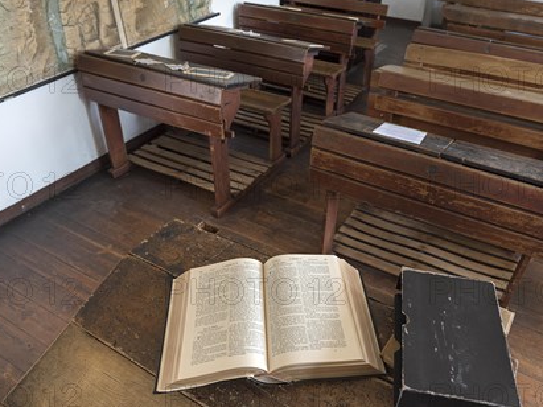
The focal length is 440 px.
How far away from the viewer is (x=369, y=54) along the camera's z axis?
13.8ft

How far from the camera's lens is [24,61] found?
2.42 meters

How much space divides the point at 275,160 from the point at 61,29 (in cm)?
147

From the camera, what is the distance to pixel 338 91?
12.3 ft

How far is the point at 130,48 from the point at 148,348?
255 centimetres

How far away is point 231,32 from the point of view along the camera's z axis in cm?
324

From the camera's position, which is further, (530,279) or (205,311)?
(530,279)

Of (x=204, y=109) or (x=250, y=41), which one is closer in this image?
(x=204, y=109)

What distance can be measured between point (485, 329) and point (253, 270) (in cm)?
52

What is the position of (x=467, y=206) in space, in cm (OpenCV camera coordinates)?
(78, 1, 170)

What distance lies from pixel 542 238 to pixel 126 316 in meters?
1.49

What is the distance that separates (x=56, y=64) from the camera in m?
2.60

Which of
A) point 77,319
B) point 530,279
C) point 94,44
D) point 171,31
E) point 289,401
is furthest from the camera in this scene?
point 171,31

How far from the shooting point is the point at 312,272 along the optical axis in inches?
40.1

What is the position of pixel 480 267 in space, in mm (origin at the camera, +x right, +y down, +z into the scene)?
(1018, 313, 2079)

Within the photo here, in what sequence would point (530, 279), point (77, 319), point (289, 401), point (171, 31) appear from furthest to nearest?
point (171, 31) → point (530, 279) → point (77, 319) → point (289, 401)

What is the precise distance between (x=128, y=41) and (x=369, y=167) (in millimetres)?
1985

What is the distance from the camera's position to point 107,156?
3.12 m

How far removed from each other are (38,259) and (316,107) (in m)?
2.59

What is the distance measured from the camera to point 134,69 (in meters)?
2.50

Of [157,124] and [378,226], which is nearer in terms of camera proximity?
[378,226]

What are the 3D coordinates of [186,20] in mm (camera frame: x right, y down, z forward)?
(-639, -1394, 3462)

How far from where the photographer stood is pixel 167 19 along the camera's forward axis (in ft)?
10.7
